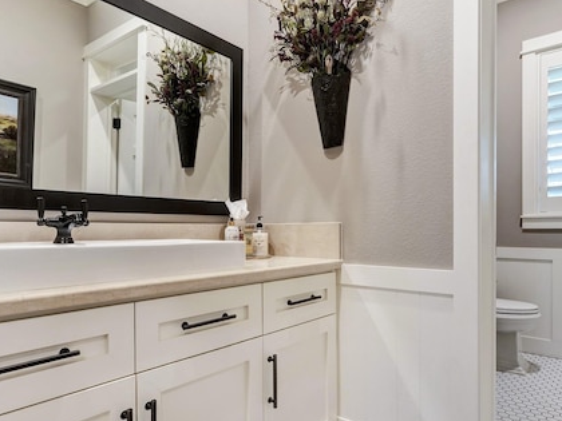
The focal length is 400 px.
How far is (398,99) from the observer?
5.08 ft

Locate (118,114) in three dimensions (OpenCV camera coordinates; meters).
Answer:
(-0.62, -0.36, 1.59)

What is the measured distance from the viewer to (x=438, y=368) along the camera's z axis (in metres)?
1.40

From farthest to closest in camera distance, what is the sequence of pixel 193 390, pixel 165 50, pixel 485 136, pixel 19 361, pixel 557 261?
pixel 557 261 > pixel 165 50 > pixel 485 136 > pixel 193 390 > pixel 19 361

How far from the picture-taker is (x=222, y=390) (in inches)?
47.4

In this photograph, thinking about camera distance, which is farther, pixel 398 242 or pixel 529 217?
pixel 529 217

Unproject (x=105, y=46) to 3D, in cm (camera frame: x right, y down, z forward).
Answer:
(-65, -61, 157)

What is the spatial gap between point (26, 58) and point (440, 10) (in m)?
1.42

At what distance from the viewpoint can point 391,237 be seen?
5.07ft

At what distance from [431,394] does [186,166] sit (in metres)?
1.38

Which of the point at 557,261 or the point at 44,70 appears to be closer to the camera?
the point at 44,70

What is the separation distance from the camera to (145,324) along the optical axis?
1.03 m

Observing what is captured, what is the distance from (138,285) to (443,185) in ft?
3.47

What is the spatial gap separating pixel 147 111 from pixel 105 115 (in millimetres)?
191

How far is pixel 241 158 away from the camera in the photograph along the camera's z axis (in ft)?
6.73

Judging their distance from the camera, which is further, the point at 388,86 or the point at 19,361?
the point at 388,86

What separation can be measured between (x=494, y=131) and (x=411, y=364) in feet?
3.03

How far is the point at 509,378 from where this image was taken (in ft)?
7.61

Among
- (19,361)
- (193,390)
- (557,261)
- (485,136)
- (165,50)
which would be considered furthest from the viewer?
(557,261)

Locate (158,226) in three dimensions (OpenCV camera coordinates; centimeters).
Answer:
(-50, 7, 168)

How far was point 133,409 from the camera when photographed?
99 cm

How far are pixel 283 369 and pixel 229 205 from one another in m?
0.78

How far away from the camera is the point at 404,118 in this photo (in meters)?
1.53
